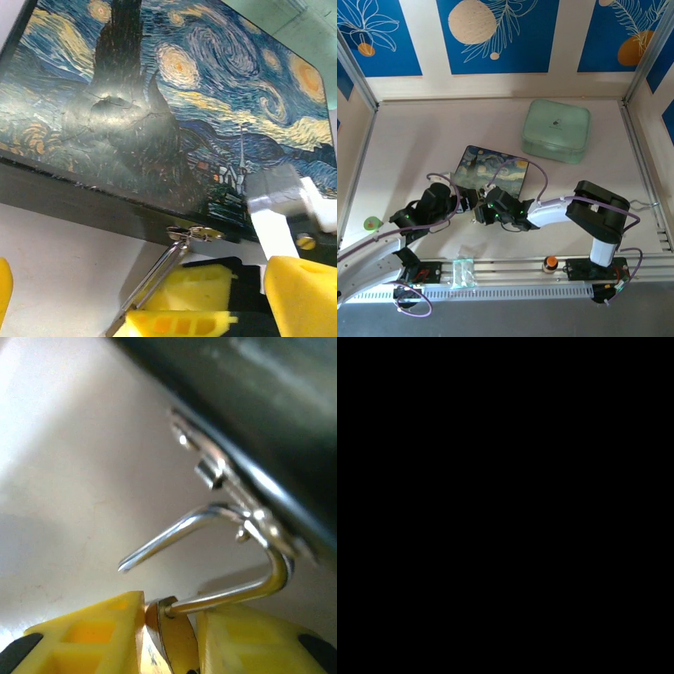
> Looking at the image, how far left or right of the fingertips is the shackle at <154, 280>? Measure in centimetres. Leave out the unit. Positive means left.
-1.2
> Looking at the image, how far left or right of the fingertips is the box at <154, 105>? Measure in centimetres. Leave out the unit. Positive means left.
-0.9
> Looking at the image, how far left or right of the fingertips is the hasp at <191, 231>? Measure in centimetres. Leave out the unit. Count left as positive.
-3.0
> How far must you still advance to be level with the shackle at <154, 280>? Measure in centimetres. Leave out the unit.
5.9
